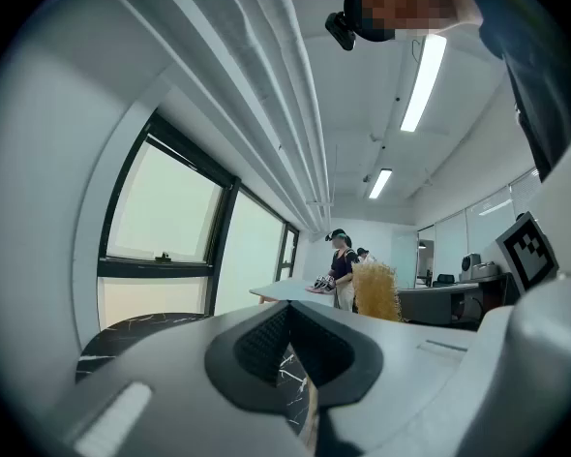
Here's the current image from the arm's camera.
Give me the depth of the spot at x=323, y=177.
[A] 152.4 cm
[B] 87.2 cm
A
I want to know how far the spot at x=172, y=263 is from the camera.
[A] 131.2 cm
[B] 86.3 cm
B
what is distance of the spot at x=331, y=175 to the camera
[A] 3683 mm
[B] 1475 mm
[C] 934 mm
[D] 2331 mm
A
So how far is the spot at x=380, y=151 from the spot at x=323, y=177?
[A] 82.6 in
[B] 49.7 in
A
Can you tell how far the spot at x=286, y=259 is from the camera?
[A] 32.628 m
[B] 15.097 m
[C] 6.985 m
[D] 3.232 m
D
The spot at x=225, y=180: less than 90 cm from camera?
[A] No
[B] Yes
A
